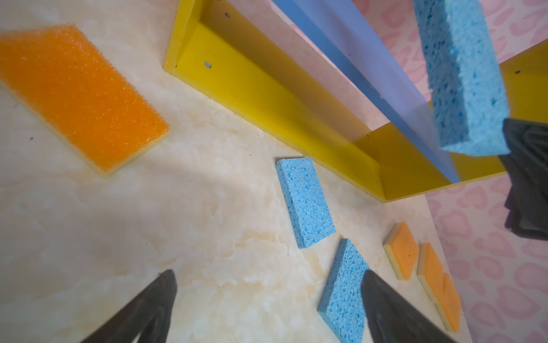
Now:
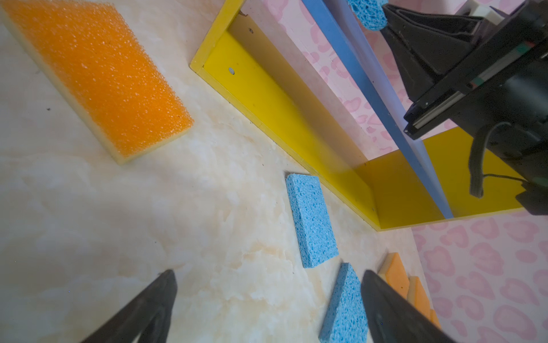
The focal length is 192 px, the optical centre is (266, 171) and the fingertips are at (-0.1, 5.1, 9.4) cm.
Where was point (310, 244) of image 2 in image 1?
[303, 226]
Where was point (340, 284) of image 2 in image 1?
[338, 260]
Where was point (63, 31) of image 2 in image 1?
[29, 63]
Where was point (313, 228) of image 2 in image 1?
[307, 209]
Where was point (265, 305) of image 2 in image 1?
[260, 286]
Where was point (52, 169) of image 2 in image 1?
[43, 192]
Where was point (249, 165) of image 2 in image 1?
[235, 157]
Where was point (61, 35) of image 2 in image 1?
[28, 67]
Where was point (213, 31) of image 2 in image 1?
[176, 31]
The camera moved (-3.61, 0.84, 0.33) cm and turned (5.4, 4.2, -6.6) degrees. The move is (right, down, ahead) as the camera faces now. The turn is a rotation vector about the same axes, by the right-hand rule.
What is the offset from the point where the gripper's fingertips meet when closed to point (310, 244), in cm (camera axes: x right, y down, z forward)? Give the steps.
In image 1: (303, 226)
Lens distortion: small
With the camera's turn undone = (303, 226) rotated by (-5.4, -4.2, 6.6) degrees = (282, 249)
Shift in x = 282 - 310 = -28 px
Pixels from centre = 282 - 266 = 16 px
Depth = (focal length · move right - pixels from centre · move ahead) / shift = (192 · (-3.61) - 16 · 0.33) / (-28) = (-693.12 - 5.28) / (-28) = -698.4 / (-28) = 24.9 cm
Right of the camera ≈ 5.7 cm
Down from the camera ≈ 8.9 cm
From the fingertips = (right, down, depth) - fingertips = (5.7, 8.9, 24.9) - (-0.1, 5.1, 9.4) = (5.8, 3.8, 15.5) cm
Would closing now pinch that exact spot? no
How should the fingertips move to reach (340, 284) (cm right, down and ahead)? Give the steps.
In image 1: (338, 260)
Lens distortion: small
With the camera's turn undone = (338, 260) rotated by (-5.4, -4.2, 6.6) degrees = (314, 288)
Shift in x = 314 - 340 = -26 px
Pixels from centre = 314 - 266 = 48 px
Depth = (focal length · move right - pixels from centre · move ahead) / shift = (192 · (-3.61) - 48 · 0.33) / (-26) = (-693.12 - 15.84) / (-26) = -708.96 / (-26) = 27.3 cm
Right of the camera ≈ 10.5 cm
Down from the camera ≈ 15.1 cm
From the fingertips = (right, down, depth) - fingertips = (10.5, 15.1, 27.3) - (-0.1, 5.1, 9.4) = (10.6, 10.0, 17.9) cm
Would closing now pinch that exact spot? no
